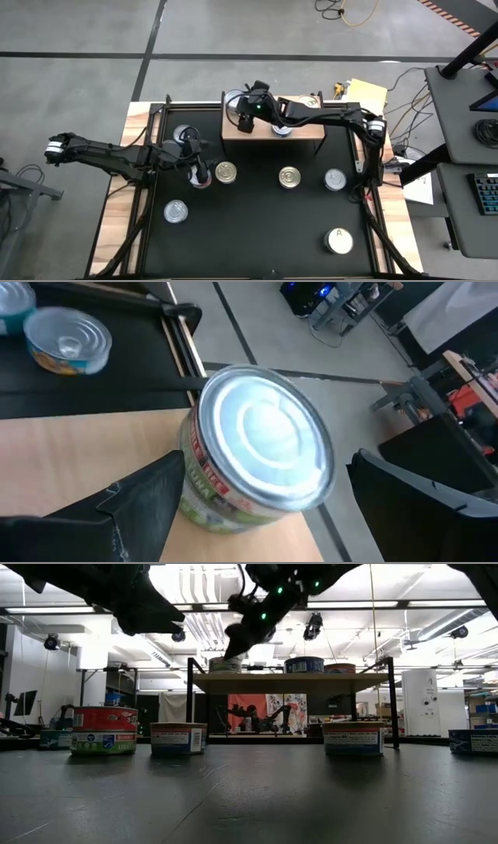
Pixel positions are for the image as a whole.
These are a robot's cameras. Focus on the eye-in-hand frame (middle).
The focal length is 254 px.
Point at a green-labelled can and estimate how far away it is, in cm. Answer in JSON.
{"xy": [261, 449], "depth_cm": 12.1}
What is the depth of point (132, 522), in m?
0.07
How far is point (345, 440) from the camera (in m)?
2.05
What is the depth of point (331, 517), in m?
1.53
